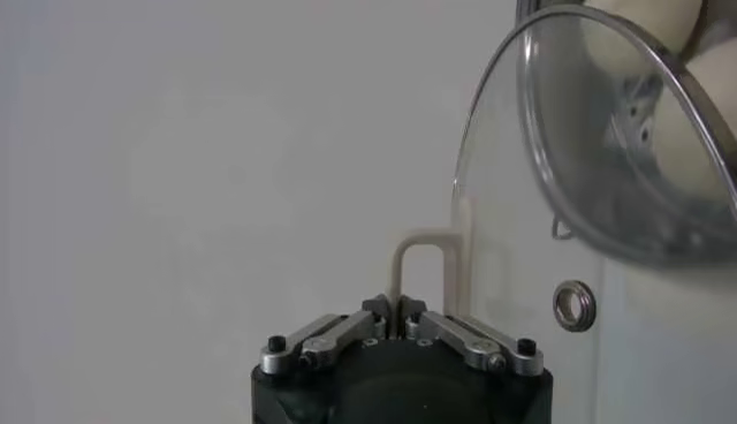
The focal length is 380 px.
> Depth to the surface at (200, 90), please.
479 mm.
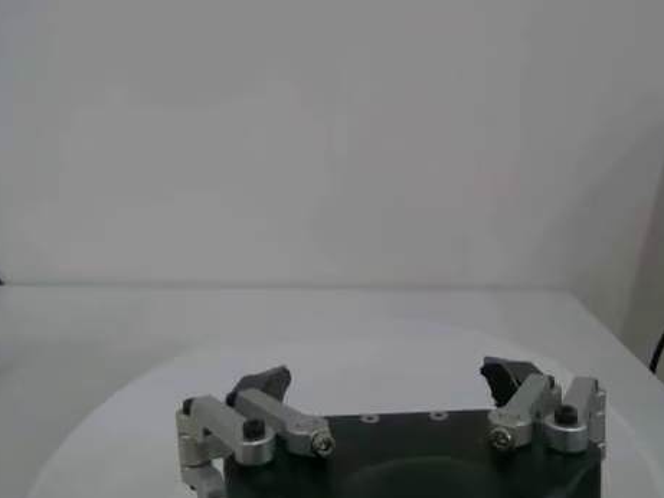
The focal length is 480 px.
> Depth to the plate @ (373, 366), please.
359 mm.
